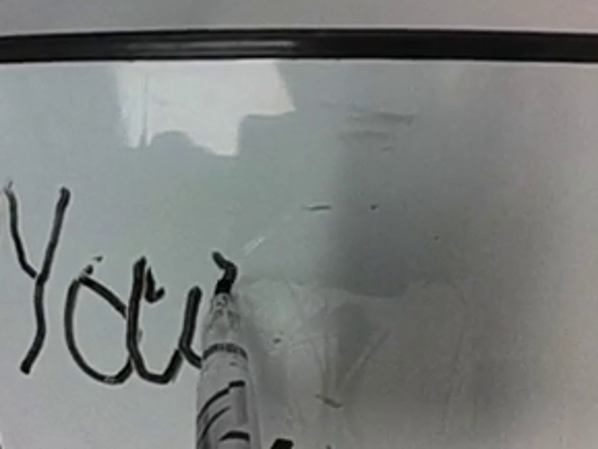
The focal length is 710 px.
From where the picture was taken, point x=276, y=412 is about 6.5 inches away.
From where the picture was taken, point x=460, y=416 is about 6.5 inches away.
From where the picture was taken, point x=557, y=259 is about 5.9 inches away.
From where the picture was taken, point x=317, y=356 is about 6.3 inches away.
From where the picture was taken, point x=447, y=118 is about 5.4 inches away.
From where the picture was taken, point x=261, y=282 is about 6.0 inches away.
